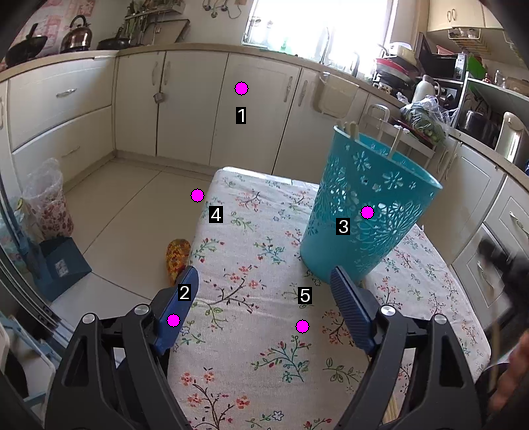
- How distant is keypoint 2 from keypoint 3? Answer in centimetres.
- 16.6 centimetres or so.
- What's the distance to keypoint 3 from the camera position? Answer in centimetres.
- That's 16.3 centimetres.
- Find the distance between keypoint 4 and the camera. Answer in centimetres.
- Keypoint 4 sits about 102.1 centimetres away.
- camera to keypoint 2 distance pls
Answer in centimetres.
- Roughly 7.6 centimetres.
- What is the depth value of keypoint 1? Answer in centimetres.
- I'd estimate 88.2 centimetres.
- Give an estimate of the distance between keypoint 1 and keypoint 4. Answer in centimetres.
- Roughly 59.9 centimetres in a straight line.
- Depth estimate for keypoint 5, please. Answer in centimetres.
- It's about 17.5 centimetres away.
